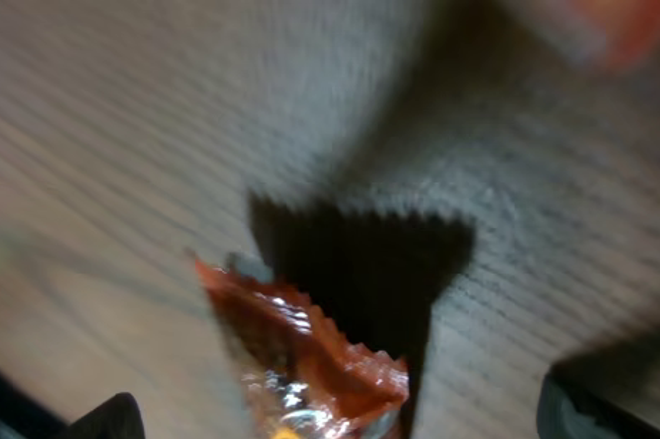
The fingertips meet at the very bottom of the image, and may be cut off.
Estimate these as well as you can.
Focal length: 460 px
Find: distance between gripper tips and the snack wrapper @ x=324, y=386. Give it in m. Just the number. 0.007
